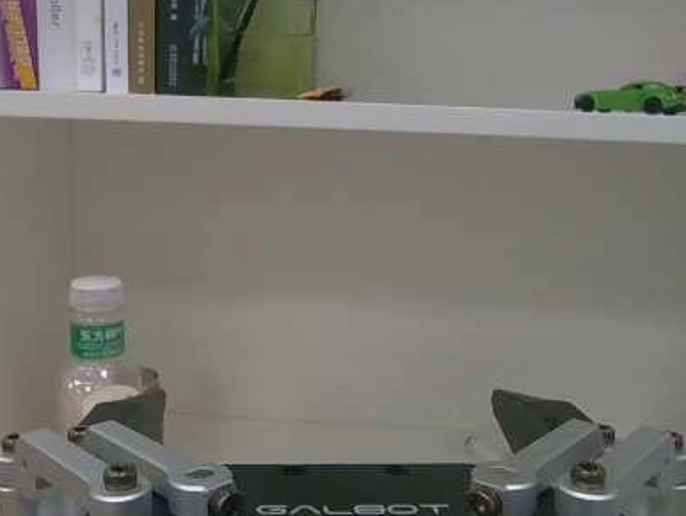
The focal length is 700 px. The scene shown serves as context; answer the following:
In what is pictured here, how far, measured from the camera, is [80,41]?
1.664ft

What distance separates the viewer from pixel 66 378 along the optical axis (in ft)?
1.731

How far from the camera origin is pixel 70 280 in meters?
0.726

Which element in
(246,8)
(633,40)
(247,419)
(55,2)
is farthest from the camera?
(247,419)

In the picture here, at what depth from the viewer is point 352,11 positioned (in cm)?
68.5

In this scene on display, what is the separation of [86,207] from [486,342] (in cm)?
44.8

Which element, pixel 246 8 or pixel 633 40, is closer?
pixel 246 8

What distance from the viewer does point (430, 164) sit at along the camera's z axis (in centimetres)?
71.9

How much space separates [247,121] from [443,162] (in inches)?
11.78

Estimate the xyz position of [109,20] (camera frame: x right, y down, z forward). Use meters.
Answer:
(-0.173, -0.176, 0.504)

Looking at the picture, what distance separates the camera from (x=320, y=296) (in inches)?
29.40

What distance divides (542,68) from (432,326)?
285mm

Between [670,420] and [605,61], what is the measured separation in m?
0.387

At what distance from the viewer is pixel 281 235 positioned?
0.732 metres

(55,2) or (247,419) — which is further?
(247,419)

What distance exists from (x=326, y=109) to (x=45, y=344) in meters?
0.391

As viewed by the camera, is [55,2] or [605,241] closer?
[55,2]

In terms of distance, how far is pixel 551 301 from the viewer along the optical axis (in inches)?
29.60

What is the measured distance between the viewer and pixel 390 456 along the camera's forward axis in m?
0.715

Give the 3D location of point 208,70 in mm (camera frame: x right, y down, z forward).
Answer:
(-112, -156, 572)

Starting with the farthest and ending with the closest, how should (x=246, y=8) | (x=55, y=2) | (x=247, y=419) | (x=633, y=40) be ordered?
1. (x=247, y=419)
2. (x=633, y=40)
3. (x=246, y=8)
4. (x=55, y=2)

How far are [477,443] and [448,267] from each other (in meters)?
0.182

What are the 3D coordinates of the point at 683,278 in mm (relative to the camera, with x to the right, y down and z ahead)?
(352, 21, 749)
